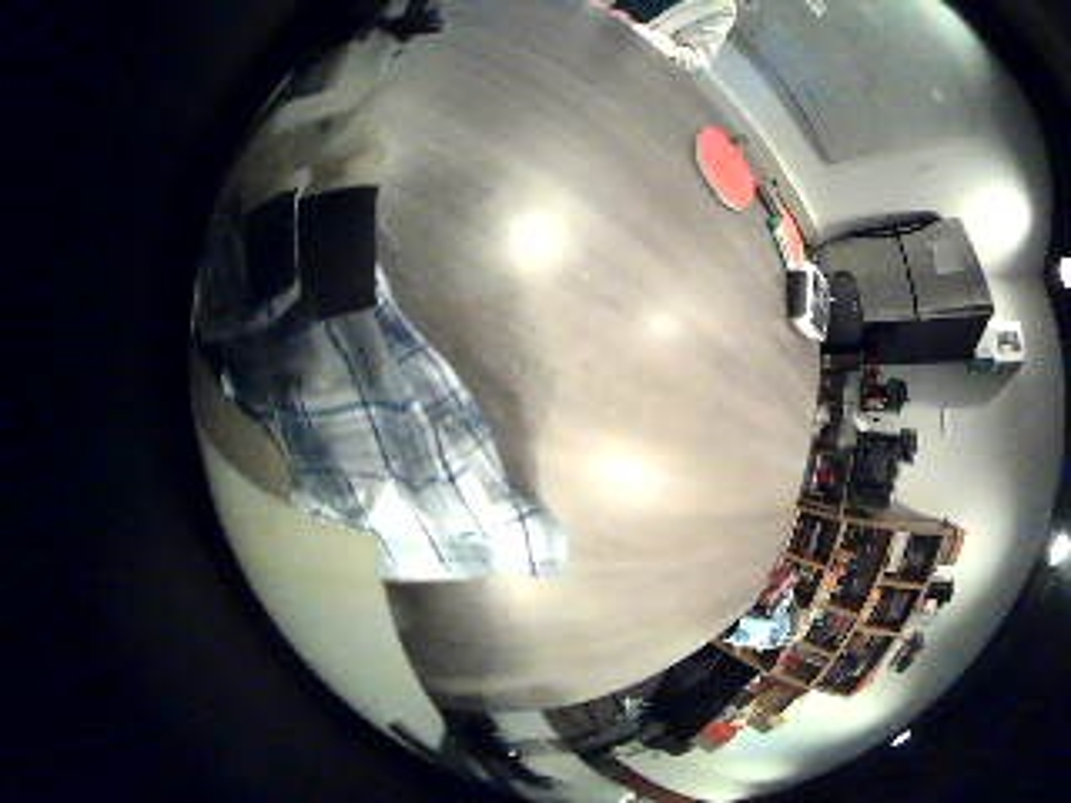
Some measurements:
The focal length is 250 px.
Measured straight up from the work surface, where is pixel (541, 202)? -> 0.0cm
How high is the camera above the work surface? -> 19.2cm
